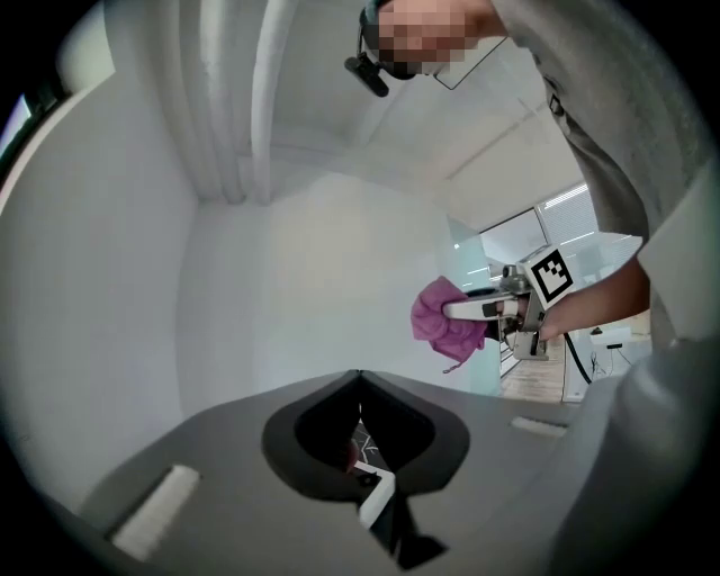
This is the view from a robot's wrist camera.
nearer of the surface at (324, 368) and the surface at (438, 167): surface at (324, 368)
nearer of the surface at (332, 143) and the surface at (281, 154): surface at (281, 154)
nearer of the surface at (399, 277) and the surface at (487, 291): surface at (487, 291)
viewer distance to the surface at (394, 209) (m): 1.5
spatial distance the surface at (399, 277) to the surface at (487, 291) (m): 1.1
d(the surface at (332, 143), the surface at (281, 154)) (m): 0.5
